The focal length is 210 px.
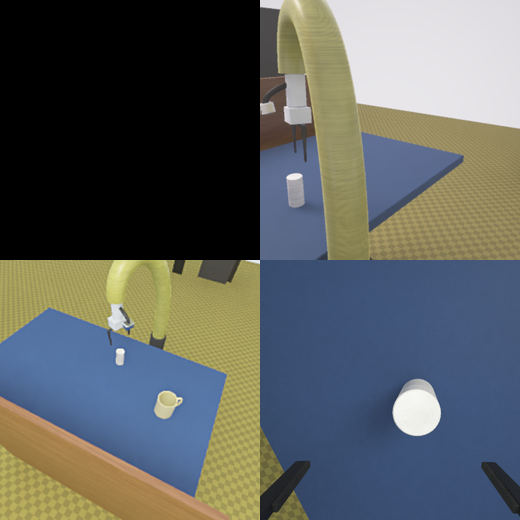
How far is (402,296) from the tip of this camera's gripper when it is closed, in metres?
0.179

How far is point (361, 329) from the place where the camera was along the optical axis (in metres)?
0.241

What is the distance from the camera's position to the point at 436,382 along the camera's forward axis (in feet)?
0.785

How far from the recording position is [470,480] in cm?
25.2

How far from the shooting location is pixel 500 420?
0.775 feet

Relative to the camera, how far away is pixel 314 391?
26.1cm

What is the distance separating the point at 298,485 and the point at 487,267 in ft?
1.116

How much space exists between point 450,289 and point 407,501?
0.831 ft

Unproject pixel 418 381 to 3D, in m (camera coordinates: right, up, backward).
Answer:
(0.029, 0.008, -0.211)

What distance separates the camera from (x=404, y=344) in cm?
23.7

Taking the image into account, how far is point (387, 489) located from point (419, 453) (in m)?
0.064

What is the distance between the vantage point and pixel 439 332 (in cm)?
23.0

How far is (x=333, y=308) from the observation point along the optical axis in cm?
24.2

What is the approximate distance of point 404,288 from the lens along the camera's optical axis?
228mm

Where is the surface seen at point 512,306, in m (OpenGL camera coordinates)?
(0.126, 0.086, -0.216)

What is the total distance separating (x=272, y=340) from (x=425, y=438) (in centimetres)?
21.5

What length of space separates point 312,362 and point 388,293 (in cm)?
11.8

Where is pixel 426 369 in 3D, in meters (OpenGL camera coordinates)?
(0.041, 0.023, -0.238)

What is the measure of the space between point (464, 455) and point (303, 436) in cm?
19.8
